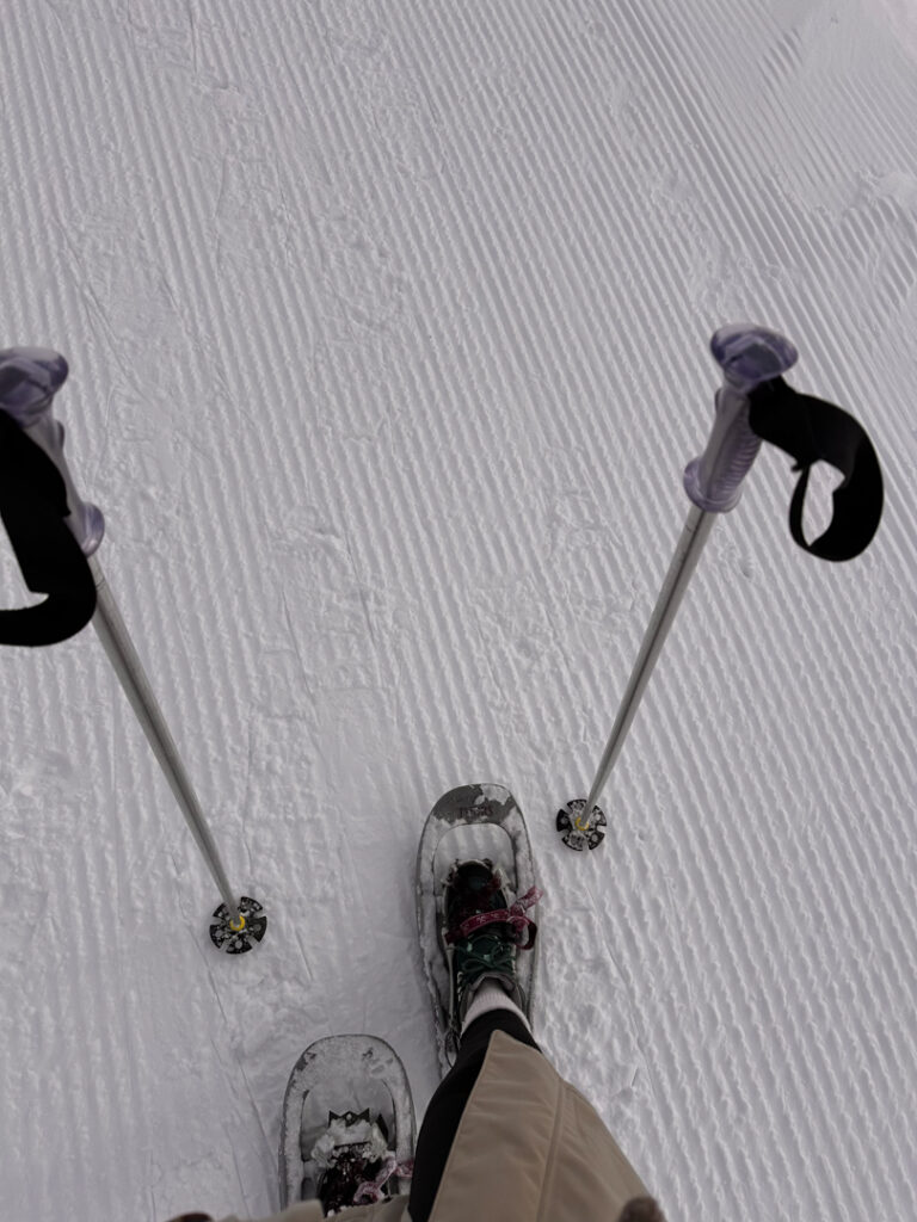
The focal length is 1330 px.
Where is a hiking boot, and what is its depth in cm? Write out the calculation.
Pixel: (481, 936)
Opposite edges: (457, 1038), (487, 858)
Size in pixels = sqrt((487 - 457)^2 + (1038 - 858)^2) = 182 px
Physical size ≈ 28.7 cm
Depth = focal length * physical size / size in pixels = 1330 * 28.7 / 182 = 209.7 cm
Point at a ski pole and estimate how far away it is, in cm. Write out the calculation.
Pixel: (707, 500)
Opposite edges: (574, 849), (765, 332)
Size in pixels = sqrt((765 - 574)^2 + (849 - 332)^2) = 551 px
Physical size ≈ 58.3 cm
Depth = focal length * physical size / size in pixels = 1330 * 58.3 / 551 = 140.7 cm
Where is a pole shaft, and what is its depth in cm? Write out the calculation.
Pixel: (155, 724)
Opposite edges: (90, 560), (237, 923)
Size in pixels = sqrt((237 - 90)^2 + (923 - 560)^2) = 392 px
Physical size ≈ 45.6 cm
Depth = focal length * physical size / size in pixels = 1330 * 45.6 / 392 = 154.7 cm
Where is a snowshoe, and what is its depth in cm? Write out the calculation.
Pixel: (474, 902)
Opposite edges: (448, 1071), (481, 784)
Size in pixels = sqrt((481 - 448)^2 + (1071 - 784)^2) = 289 px
Physical size ≈ 46.2 cm
Depth = focal length * physical size / size in pixels = 1330 * 46.2 / 289 = 212.6 cm
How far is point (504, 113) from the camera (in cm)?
299.1
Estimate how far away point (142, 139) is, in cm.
283.9
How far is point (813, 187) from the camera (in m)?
2.944
